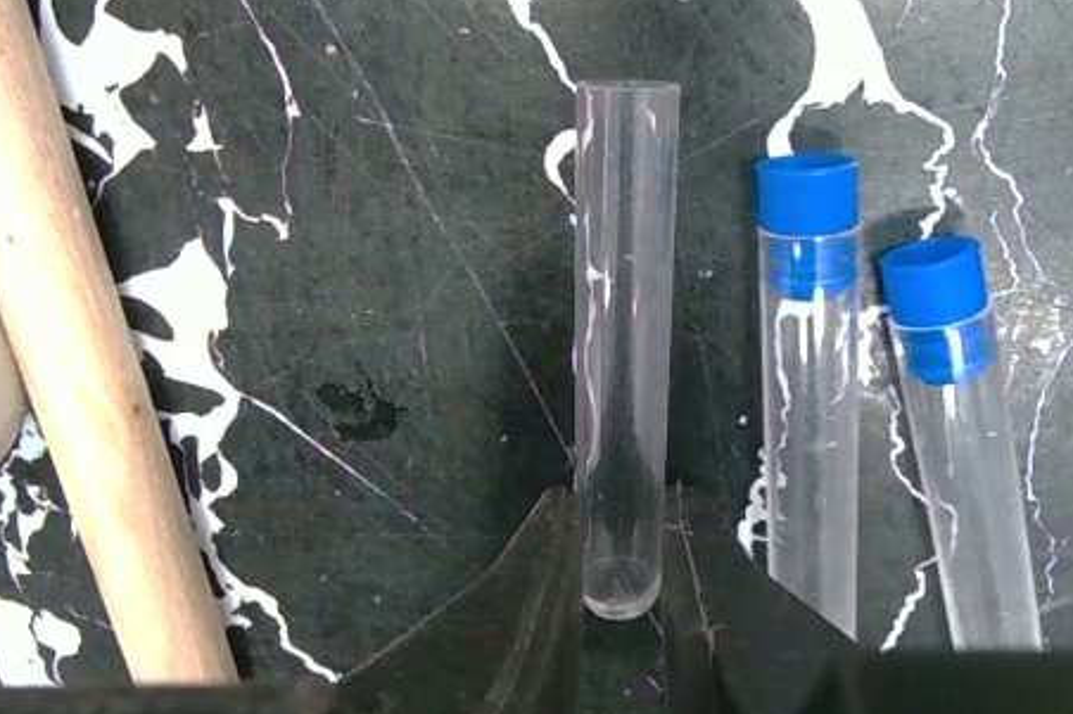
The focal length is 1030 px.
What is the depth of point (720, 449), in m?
0.149
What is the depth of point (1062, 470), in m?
0.147
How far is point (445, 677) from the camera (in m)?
0.079
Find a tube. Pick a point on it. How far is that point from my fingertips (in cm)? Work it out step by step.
Where the fingertips would meet: at (583, 498), depth: about 14.9 cm
Tube: at (934, 271), depth: about 13.0 cm
Forward = object depth - fingertip depth = 13.0 - 14.9 = -1.9 cm
Right of the fingertips: about 4.5 cm
Down from the fingertips: about -3.1 cm
Straight-line distance = sqrt(forward^2 + right^2 + down^2) = sqrt((-1.9)^2 + 4.5^2 + (-3.1)^2) = 5.8 cm
